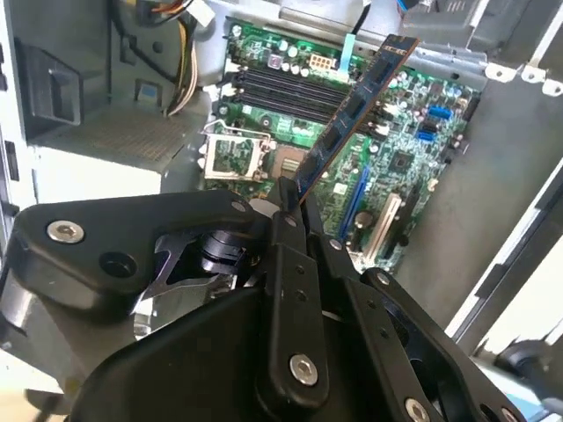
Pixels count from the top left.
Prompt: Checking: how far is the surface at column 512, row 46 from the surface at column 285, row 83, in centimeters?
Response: 20.8 cm

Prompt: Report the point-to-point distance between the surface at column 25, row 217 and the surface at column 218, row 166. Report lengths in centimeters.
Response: 30.6 cm

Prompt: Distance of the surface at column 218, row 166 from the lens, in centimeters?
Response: 36.6 cm

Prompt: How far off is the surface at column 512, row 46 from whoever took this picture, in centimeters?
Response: 31.2 cm

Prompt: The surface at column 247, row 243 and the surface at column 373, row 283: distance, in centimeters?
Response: 4.2 cm

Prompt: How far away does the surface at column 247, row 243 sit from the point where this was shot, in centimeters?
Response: 11.4 cm

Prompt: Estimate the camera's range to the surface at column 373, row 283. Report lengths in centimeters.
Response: 11.0 cm

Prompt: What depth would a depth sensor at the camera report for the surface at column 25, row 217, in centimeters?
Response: 6.4 cm

